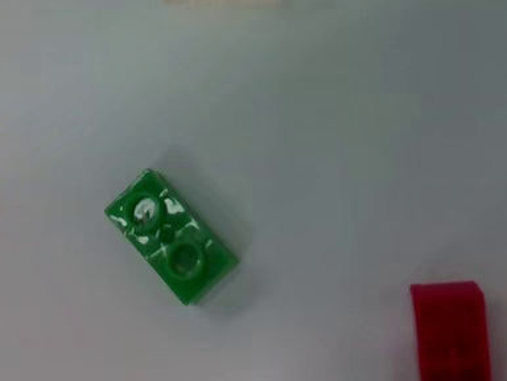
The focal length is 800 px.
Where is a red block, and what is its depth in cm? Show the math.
Position in the image: (448, 334)
Edge pixels: (415, 340), (488, 333)
Size in the image = √((488 - 415)² + (340 - 333)²) = 73 px
Physical size ≈ 1.6 cm
Distance = focal length × physical size / size in the image = 800 × 1.6 / 73 = 17.5 cm
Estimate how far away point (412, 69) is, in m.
0.209
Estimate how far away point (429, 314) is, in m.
0.185
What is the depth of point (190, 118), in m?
0.212
